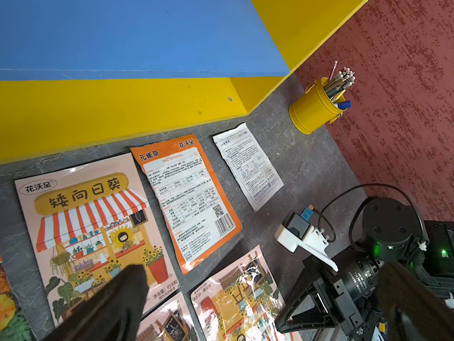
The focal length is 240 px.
Length of the sheet @ (258, 178)? (Unit: centimetres) A rough figure will do. Leave out the unit. Answer: 14
Next: the yellow pencil cup @ (313, 110) or the sheet @ (258, 178), which is closer to the camera? Answer: sheet
What is the Euclidean distance between the sheet @ (258, 178) and the yellow pencil cup @ (313, 110)? (Unit: centimetres) A rough figure will do. Leave out the unit. Answer: 23
